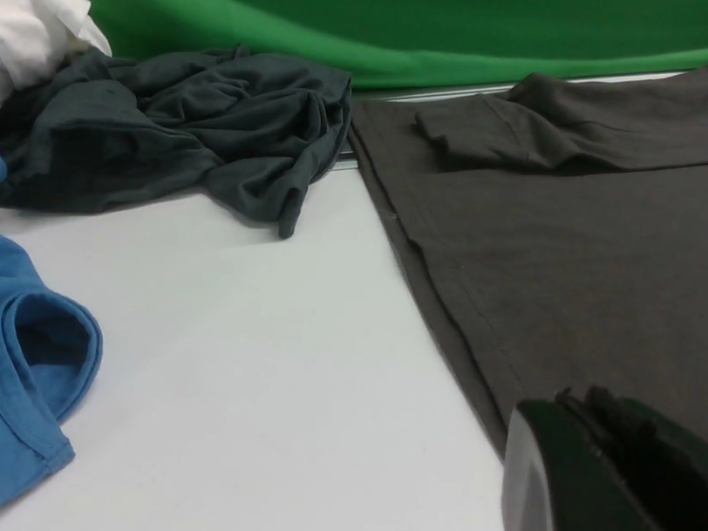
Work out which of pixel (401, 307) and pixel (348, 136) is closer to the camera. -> pixel (401, 307)
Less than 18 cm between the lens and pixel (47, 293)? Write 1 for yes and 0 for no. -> 0
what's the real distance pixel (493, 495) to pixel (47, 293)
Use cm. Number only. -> 20.7
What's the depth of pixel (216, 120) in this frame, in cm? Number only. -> 50.4
